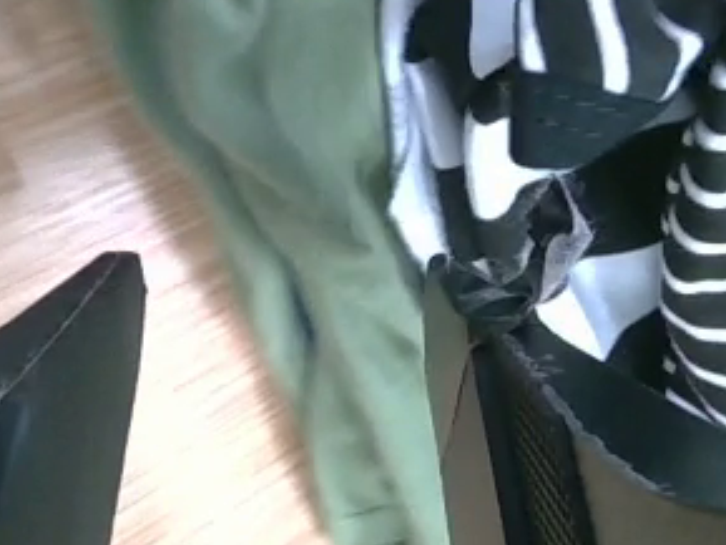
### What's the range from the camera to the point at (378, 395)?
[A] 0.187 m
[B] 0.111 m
A

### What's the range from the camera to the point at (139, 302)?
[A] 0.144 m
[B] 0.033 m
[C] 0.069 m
A

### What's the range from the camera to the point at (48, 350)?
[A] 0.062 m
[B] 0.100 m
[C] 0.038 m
B

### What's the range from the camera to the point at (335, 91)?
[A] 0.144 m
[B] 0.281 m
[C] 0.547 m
A

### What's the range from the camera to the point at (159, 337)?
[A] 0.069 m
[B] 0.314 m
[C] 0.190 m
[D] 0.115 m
C

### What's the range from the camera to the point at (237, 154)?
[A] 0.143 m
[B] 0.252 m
A

